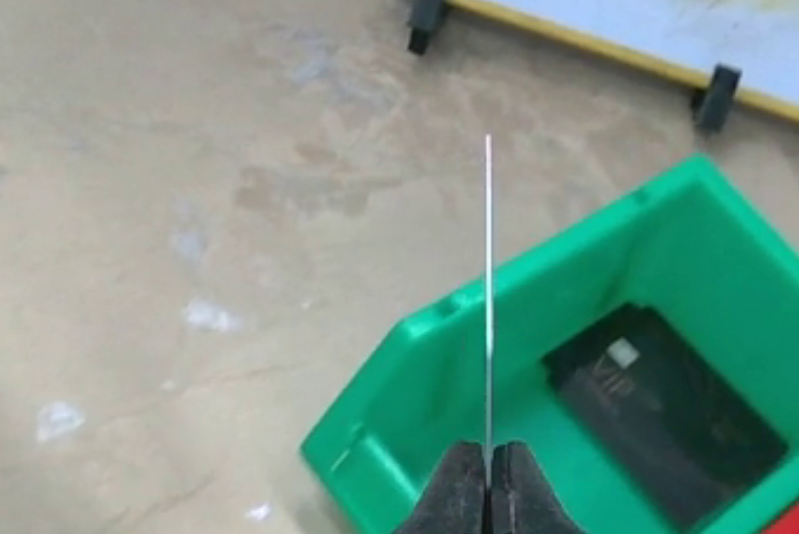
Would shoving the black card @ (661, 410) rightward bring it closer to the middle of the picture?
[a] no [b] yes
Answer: a
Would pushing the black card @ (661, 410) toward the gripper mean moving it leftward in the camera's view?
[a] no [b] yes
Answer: b
